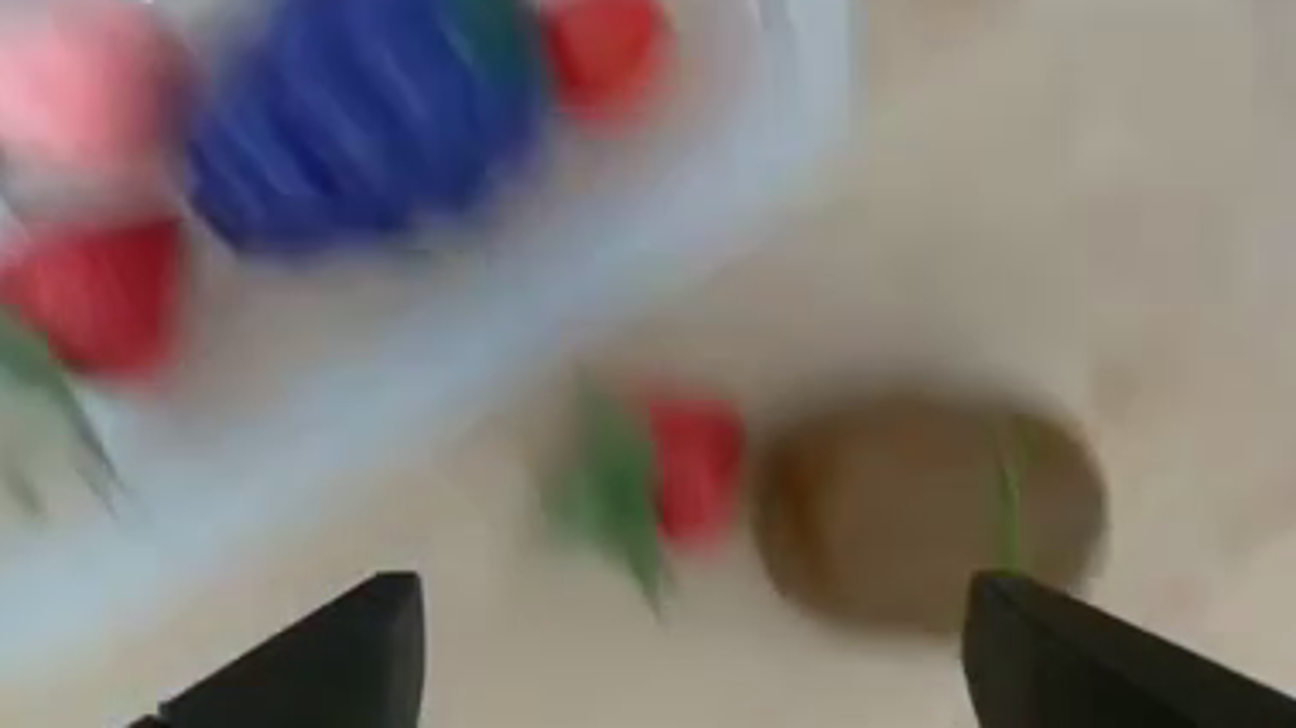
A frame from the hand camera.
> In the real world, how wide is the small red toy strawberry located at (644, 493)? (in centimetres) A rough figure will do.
3
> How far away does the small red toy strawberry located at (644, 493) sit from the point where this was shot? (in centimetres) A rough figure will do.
20
